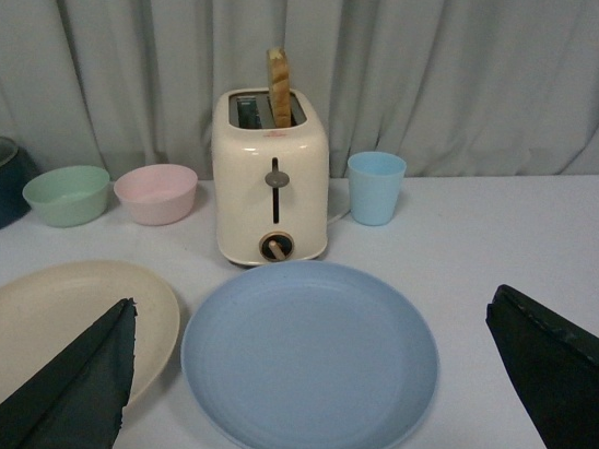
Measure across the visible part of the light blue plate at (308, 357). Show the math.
Real size ≈ 21.8 cm
Edges: (181, 361), (438, 361)
Size in pixels = 438 − 181 = 257 px
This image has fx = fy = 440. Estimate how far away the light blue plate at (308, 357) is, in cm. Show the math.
Depth = focal length × real size / size in pixels = 440 × 21.8 / 257 = 37.3 cm
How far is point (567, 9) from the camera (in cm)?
55.7
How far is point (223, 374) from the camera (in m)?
0.387
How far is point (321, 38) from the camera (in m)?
0.568
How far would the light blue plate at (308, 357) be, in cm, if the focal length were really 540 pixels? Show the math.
Depth = focal length × real size / size in pixels = 540 × 21.8 / 257 = 45.8 cm
